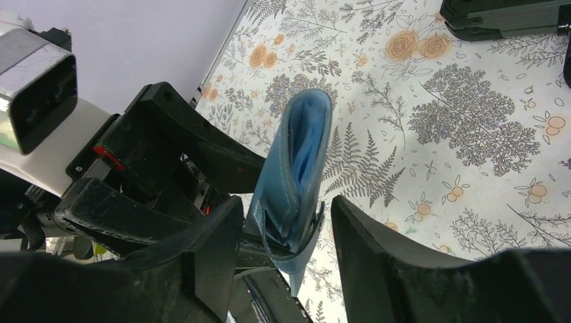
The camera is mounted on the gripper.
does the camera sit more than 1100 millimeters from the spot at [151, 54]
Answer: No.
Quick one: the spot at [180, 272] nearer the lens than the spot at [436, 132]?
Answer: Yes.
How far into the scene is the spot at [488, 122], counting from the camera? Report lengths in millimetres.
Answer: 277 millimeters.
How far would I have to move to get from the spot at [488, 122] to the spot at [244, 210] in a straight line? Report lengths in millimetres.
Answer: 349 millimeters.
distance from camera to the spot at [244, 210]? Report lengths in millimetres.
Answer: 475 millimeters.
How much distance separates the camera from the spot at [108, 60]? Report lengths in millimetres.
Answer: 612 millimeters.
